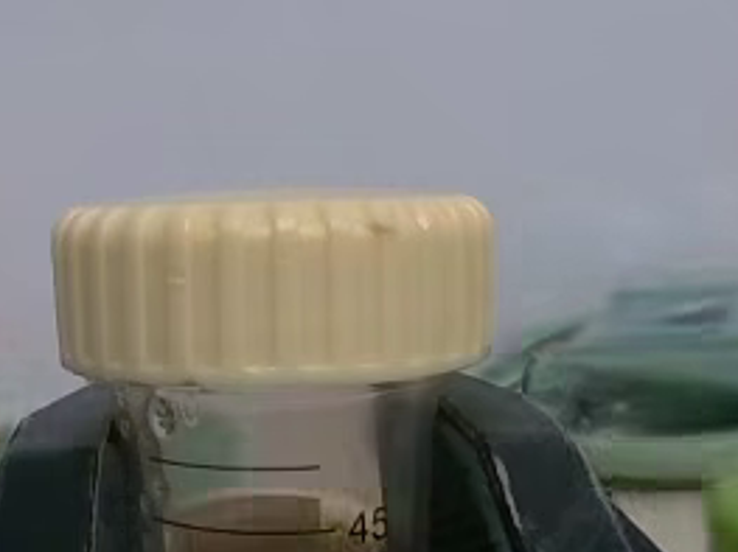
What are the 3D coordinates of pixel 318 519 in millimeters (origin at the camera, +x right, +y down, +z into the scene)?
(-4, 18, 82)

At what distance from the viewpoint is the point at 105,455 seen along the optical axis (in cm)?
8.1

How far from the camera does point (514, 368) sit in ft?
1.77

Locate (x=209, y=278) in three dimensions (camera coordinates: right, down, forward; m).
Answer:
(-0.011, 0.000, 0.076)

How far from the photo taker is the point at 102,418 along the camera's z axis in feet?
0.28

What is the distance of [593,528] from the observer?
74 millimetres

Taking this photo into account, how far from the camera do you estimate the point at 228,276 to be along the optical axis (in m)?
0.08

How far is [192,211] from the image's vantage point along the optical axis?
3.05 inches

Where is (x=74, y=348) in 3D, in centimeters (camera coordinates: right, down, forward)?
(-2.2, 0.5, 8.2)

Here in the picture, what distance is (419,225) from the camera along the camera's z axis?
0.08 metres

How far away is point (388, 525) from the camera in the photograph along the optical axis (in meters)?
0.09

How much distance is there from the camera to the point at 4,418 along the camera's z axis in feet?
1.96
